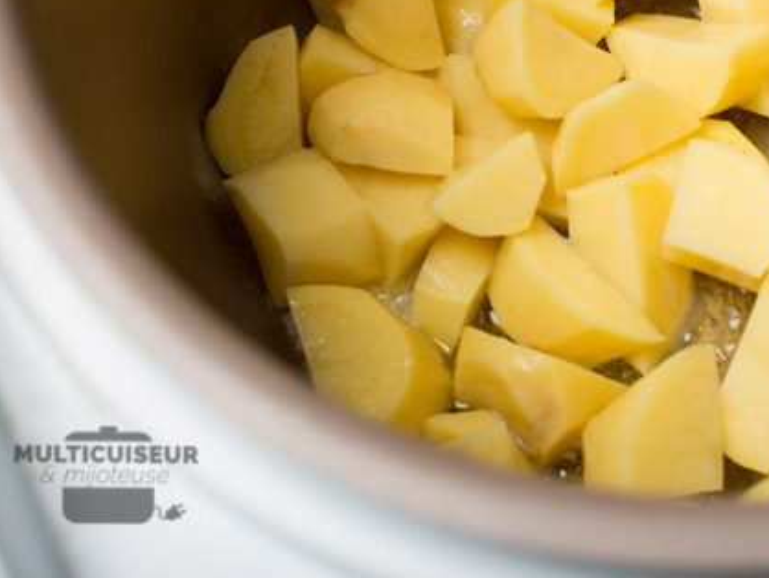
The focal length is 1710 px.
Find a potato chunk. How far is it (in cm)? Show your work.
Location: (368, 356)
Edge pixels: (287, 289), (436, 411)
Apparent size = √((436 - 287)² + (411 - 289)²) = 193 px
Physical size ≈ 3.1 cm
Distance from the camera = focal length × physical size / apparent size = 1710 × 3.1 / 193 = 27.5 cm
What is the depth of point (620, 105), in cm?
29.5
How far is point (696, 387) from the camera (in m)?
0.273
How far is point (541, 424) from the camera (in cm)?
27.6
